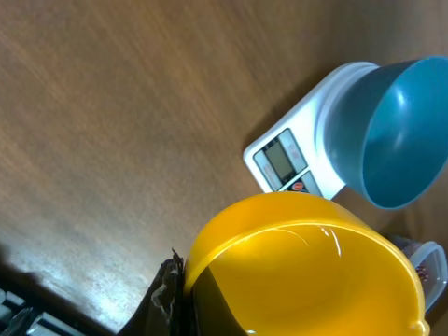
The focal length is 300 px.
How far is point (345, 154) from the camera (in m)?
0.318
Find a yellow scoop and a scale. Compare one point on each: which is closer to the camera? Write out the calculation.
Yellow scoop: pixel (314, 276), depth ≈ 11.3 cm
Scale: pixel (287, 160), depth ≈ 36.6 cm
Compare the depths: 11.3 < 36.6
Answer: yellow scoop
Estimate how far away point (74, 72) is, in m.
0.255
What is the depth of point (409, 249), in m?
0.514
